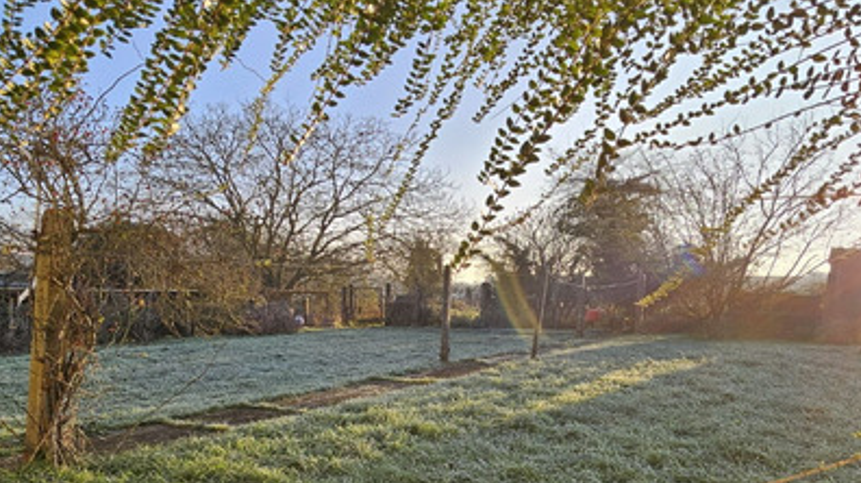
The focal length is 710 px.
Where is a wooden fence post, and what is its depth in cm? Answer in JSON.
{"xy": [46, 336], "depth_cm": 462.2}
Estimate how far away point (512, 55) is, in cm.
241.0
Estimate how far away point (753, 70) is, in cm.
241.5
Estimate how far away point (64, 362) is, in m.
4.675
